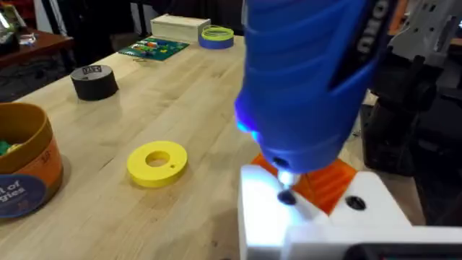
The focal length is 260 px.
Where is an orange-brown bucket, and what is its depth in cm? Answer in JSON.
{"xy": [31, 165], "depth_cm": 30.7}
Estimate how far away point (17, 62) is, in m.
1.229
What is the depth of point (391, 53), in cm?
38.5
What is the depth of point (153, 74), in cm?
69.2
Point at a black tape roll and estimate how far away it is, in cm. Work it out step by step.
Pixel: (94, 79)
Edges: (75, 88), (113, 76)
Apparent span = √((113 − 75)² + (88 − 76)²) = 40 px
Physical span ≈ 8.2 cm
Distance = focal length × physical span ÷ apparent span = 260 × 8.2 ÷ 40 = 53.3 cm
